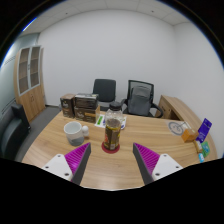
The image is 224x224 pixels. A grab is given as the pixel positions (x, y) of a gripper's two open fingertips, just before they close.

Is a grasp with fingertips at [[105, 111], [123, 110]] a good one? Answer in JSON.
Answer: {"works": true}

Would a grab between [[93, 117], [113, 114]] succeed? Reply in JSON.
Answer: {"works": false, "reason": "finger_hits_object"}

